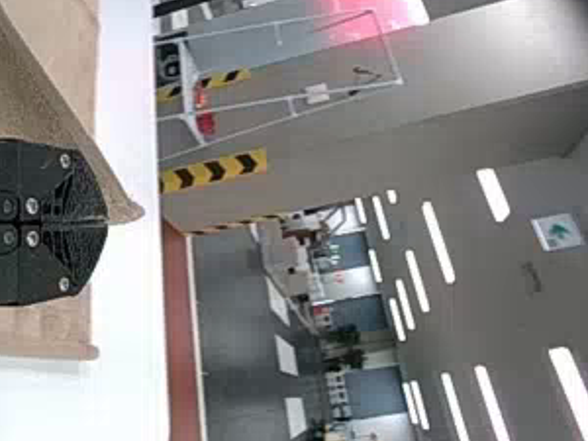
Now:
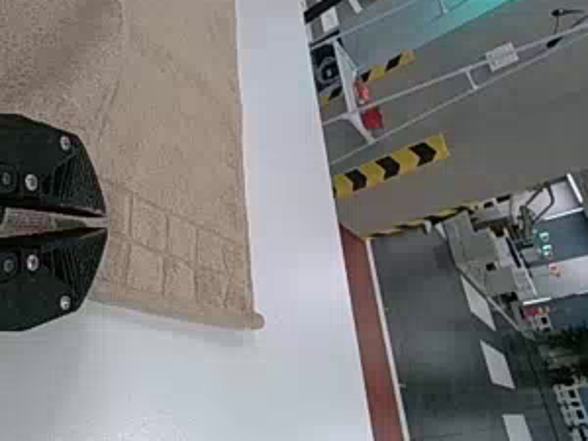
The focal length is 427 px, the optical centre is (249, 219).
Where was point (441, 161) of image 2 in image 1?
[261, 174]
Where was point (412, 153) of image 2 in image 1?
[237, 162]
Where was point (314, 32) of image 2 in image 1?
[162, 27]
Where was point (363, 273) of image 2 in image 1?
[181, 268]
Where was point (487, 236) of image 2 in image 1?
[291, 243]
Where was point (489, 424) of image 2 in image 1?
[273, 406]
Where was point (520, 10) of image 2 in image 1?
[335, 59]
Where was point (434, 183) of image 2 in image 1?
[252, 191]
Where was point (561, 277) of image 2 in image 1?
[342, 283]
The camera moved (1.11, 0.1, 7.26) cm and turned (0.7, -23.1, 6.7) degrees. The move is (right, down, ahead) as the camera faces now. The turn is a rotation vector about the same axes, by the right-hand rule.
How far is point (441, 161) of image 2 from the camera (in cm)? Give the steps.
Same point in image 1: (261, 174)
Lens distortion: small
With the camera's turn undone = (261, 174) rotated by (-0.7, 23.1, -6.7) degrees = (439, 163)
Parallax in x = 439 − 441 = -2 px, too small to triangulate
Depth by eye ≈ 224.5 cm
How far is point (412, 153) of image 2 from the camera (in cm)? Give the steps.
Same point in image 1: (237, 162)
Lens distortion: small
With the camera's turn undone = (237, 162) rotated by (-0.7, 23.1, -6.7) degrees = (409, 155)
Parallax in x = 409 − 412 = -3 px, too small to triangulate
Depth by eye ≈ 221.9 cm
